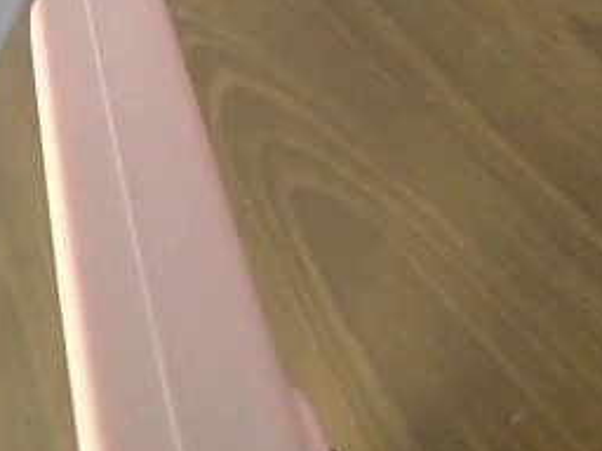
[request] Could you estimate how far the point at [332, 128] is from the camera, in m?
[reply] 0.241 m
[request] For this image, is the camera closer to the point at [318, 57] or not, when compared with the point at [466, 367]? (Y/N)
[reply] N
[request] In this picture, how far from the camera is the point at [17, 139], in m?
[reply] 0.424 m
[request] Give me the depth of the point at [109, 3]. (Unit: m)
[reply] 0.113 m
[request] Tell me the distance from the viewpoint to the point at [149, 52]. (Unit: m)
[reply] 0.105 m
